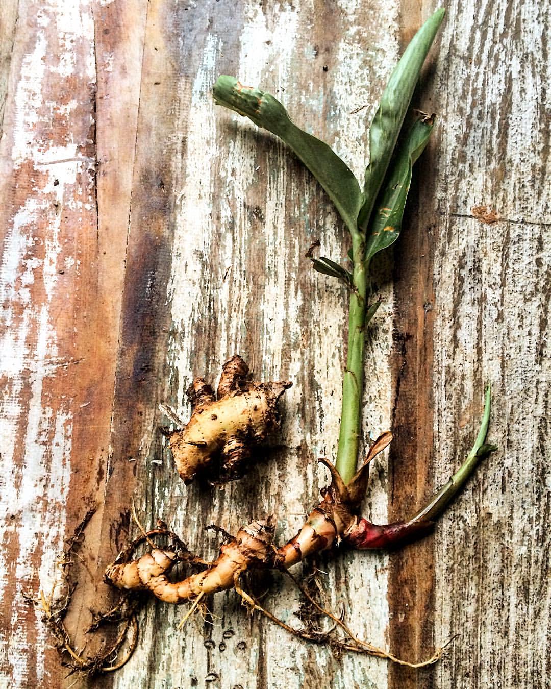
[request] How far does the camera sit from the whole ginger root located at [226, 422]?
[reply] From the viewpoint of this photo, the whole ginger root located at [226, 422] is 48.2 centimetres away.
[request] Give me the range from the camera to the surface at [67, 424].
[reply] Relative to the camera, the surface at [67, 424] sits at a depth of 51.3 centimetres.
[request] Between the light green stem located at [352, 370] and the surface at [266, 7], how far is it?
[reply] As the crow flies, the surface at [266, 7] to the light green stem located at [352, 370] is 22.4 centimetres.
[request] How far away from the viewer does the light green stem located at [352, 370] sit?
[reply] The depth of the light green stem located at [352, 370] is 49.1 centimetres.
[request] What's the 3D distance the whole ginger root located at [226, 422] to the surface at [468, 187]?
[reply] The estimated distance from the surface at [468, 187] to the whole ginger root located at [226, 422] is 19.1 centimetres.
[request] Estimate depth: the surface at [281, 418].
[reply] In camera coordinates, the surface at [281, 418] has a depth of 50.4 centimetres.
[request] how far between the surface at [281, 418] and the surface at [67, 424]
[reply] As the crow flies, the surface at [281, 418] to the surface at [67, 424] is 12.3 centimetres.
